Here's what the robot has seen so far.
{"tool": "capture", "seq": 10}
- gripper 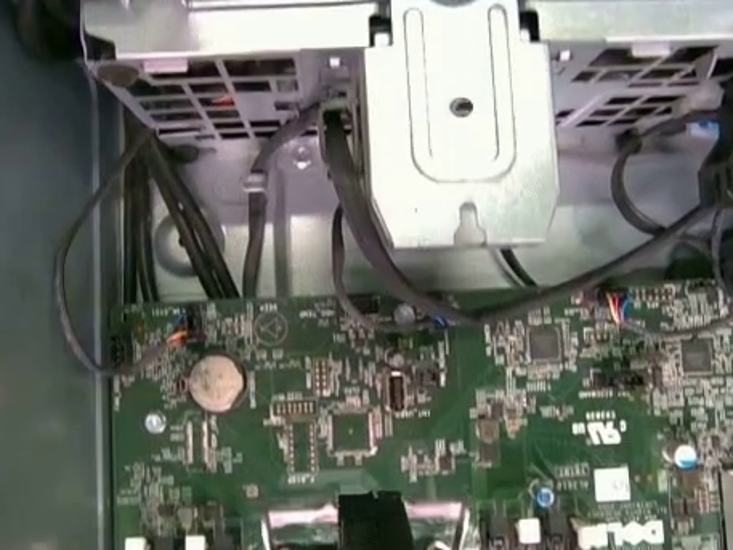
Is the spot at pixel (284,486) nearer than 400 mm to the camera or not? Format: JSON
{"answer": true}
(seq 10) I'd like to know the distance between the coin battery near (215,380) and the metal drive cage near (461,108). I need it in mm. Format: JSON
{"answer_mm": 131}
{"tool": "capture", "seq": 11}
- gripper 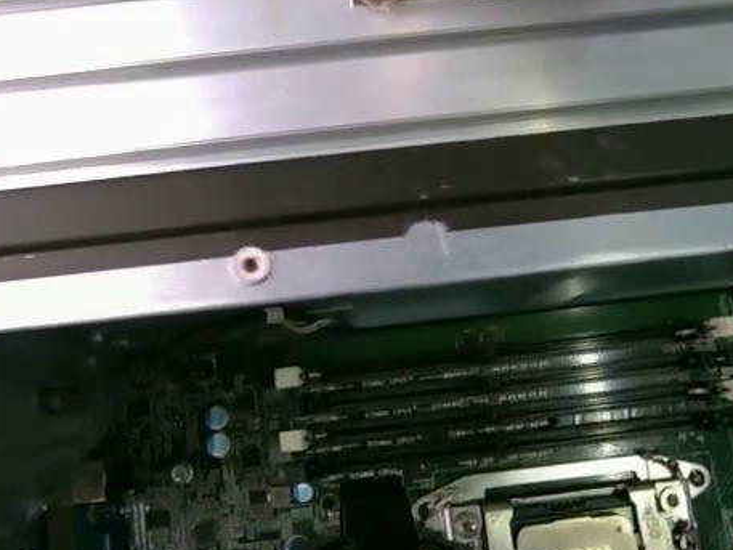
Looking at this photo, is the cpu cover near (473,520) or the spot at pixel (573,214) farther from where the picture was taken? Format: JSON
{"answer": "cpu cover near (473,520)"}
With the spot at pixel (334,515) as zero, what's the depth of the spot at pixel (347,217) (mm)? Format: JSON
{"answer_mm": -133}
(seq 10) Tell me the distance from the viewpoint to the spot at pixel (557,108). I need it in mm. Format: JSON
{"answer_mm": 228}
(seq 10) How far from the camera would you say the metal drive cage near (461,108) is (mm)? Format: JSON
{"answer_mm": 165}
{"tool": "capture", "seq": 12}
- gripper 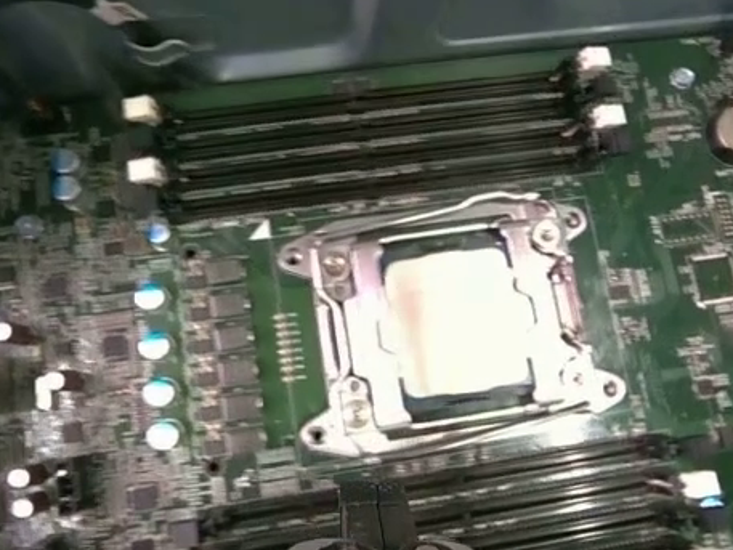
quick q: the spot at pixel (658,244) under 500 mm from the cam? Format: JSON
{"answer": true}
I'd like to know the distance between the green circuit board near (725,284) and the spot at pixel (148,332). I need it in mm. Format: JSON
{"answer_mm": 189}
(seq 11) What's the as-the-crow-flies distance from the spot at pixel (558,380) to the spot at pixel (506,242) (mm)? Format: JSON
{"answer_mm": 158}
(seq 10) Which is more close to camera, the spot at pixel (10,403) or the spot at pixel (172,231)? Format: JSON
{"answer": "spot at pixel (10,403)"}
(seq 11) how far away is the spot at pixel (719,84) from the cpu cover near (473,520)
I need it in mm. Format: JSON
{"answer_mm": 210}
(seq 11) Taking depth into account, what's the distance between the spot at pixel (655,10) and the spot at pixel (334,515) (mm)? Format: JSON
{"answer_mm": 249}
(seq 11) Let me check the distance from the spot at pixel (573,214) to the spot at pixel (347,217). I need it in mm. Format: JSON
{"answer_mm": 29}
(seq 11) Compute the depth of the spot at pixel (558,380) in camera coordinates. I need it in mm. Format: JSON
{"answer_mm": 227}
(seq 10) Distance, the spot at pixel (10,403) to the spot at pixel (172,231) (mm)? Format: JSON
{"answer_mm": 103}
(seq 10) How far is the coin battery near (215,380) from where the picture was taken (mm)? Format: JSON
{"answer_mm": 230}
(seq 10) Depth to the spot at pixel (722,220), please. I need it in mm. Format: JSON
{"answer_mm": 255}
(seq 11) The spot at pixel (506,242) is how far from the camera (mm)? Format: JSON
{"answer_mm": 83}
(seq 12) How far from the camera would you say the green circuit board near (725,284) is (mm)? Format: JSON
{"answer_mm": 218}
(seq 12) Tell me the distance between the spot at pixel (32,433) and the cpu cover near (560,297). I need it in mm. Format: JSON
{"answer_mm": 167}
